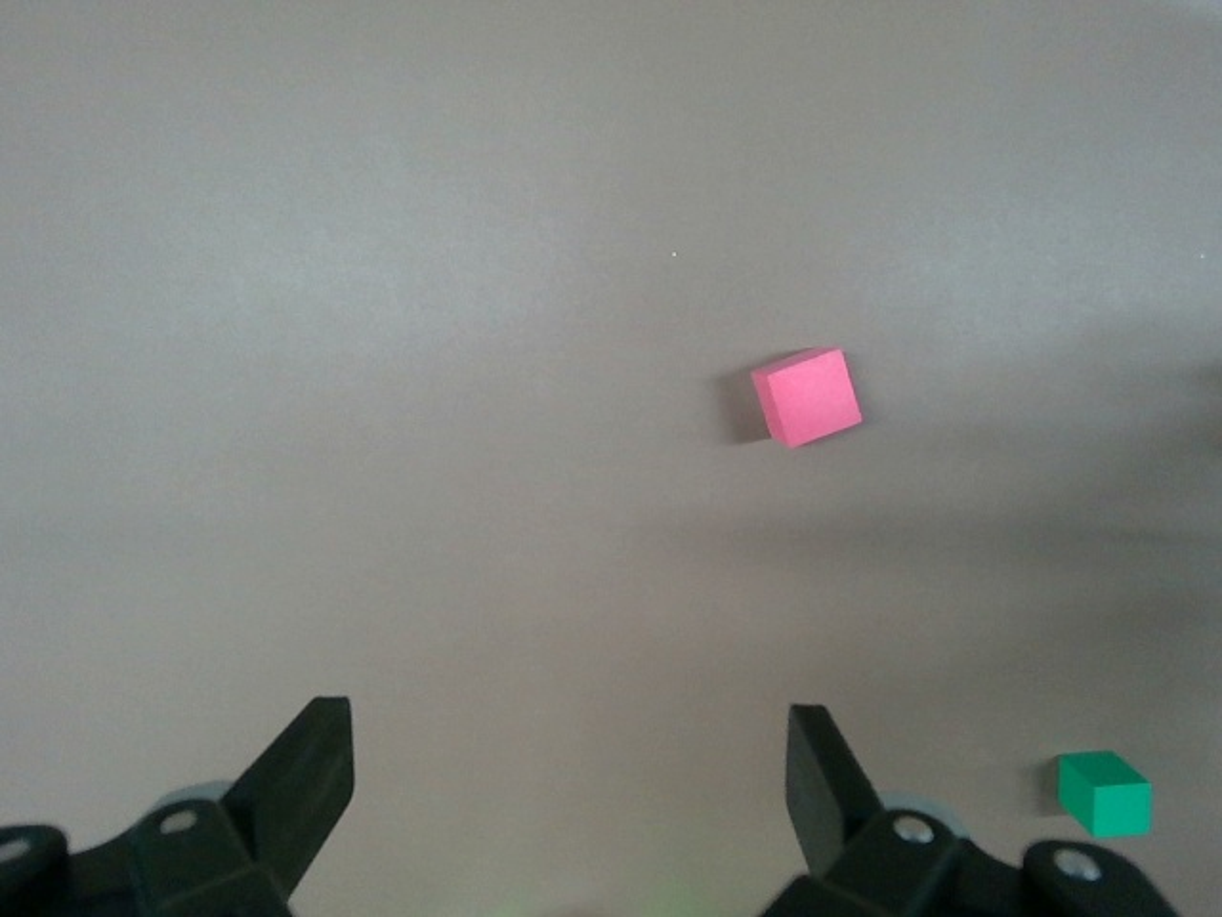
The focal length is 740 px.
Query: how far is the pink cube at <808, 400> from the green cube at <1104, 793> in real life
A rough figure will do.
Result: 435 mm
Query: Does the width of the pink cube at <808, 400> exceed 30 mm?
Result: yes
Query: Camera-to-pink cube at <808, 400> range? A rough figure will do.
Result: 558 mm
